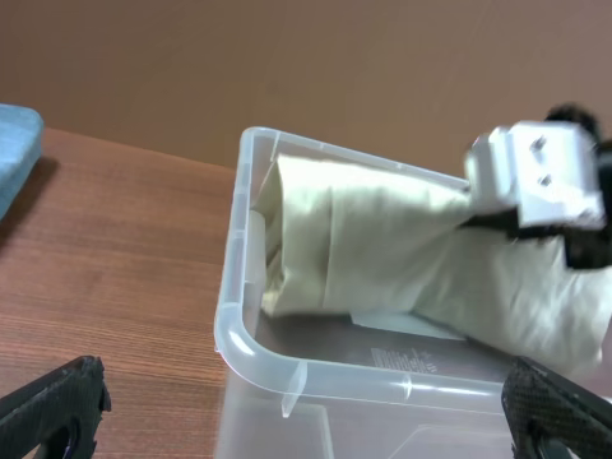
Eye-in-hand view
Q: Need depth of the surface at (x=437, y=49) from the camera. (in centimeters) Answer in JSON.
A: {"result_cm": 53.6}
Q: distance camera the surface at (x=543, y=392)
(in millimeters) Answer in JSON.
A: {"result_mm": 79}
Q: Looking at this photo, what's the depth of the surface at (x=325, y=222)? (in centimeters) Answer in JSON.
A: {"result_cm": 29.4}
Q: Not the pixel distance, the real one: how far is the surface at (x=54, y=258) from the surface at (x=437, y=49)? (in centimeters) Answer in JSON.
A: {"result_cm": 50.1}
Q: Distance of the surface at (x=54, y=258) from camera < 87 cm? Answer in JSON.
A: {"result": true}
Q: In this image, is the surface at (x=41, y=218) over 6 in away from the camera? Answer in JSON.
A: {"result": true}
